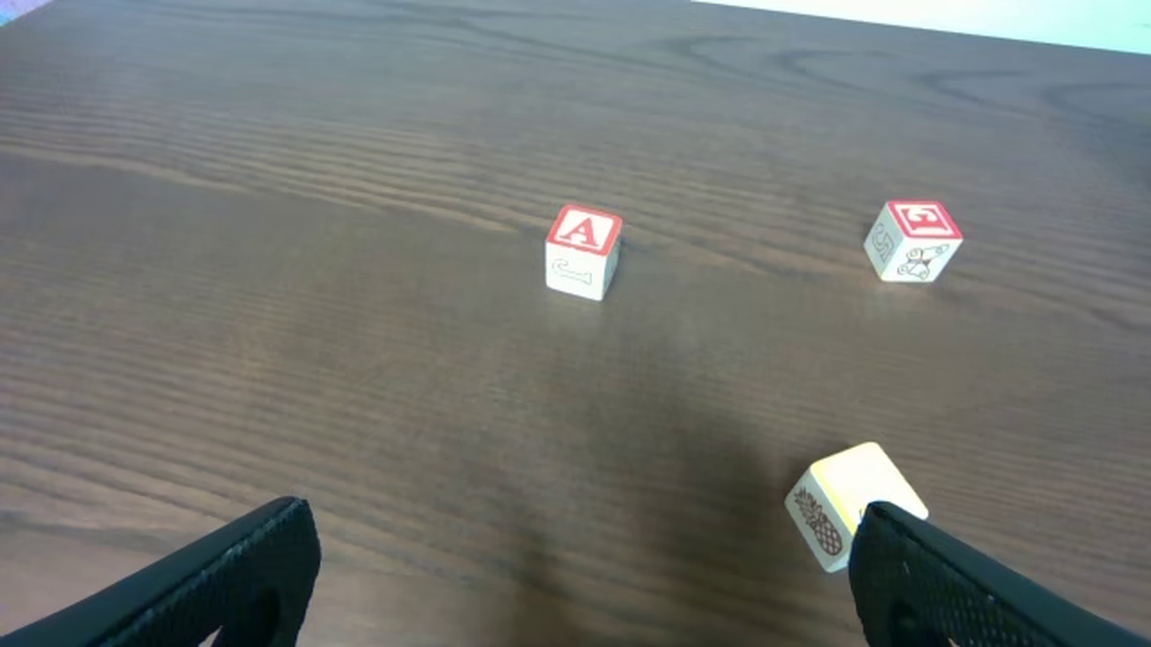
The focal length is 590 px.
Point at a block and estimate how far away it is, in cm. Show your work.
Position in the image: (853, 478)
Opposite edges: (800, 532), (899, 473)
Apparent span = sqrt((899 - 800)**2 + (532 - 473)**2) = 115 px
Real span ~ 4.0 cm
Distance from the camera = focal length * real span / apparent span = 590 * 4.0 / 115 = 20.5 cm
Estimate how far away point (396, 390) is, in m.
0.251
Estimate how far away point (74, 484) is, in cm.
21.9
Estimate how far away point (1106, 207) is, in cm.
35.7
